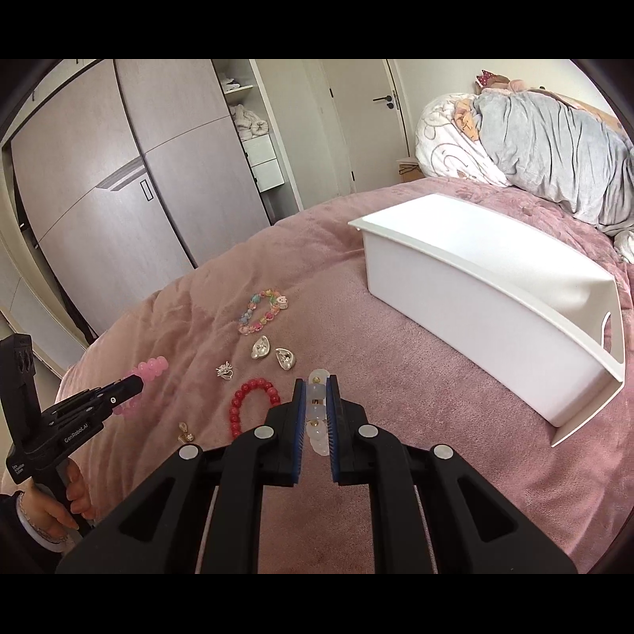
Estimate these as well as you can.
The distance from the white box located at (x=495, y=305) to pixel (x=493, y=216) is 175 mm.
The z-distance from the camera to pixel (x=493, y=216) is 229 mm.
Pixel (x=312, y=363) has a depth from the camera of 248 mm.
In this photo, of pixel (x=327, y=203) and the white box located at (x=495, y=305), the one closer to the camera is the white box located at (x=495, y=305).
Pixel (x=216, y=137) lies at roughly 1069 mm from the camera.
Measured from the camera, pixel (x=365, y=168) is 1927 mm away.
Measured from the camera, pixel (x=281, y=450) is 73 mm away.
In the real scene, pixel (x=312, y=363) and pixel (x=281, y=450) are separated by 175 mm, point to point.
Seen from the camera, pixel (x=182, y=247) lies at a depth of 1320 mm.
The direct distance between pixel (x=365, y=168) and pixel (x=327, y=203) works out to 1909 mm.
